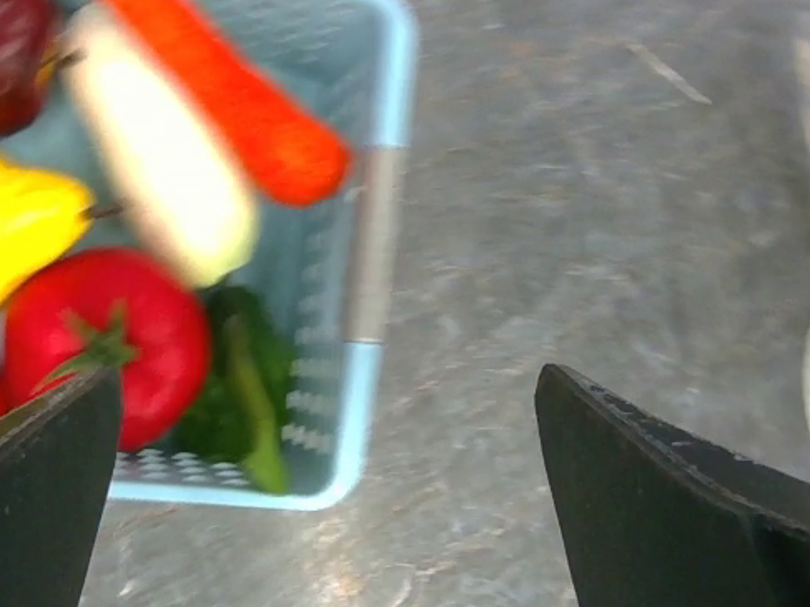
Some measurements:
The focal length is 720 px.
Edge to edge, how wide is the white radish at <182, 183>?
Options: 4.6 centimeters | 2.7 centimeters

4.6 centimeters

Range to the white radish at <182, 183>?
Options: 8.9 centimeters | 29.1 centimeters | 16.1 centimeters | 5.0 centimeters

29.1 centimeters

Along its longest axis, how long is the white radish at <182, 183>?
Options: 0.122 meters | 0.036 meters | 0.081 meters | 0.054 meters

0.122 meters

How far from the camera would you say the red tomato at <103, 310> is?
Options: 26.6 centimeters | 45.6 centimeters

26.6 centimeters

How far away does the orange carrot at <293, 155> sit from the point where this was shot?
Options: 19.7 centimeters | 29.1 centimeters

29.1 centimeters

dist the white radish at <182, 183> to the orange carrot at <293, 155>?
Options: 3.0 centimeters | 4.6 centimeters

4.6 centimeters

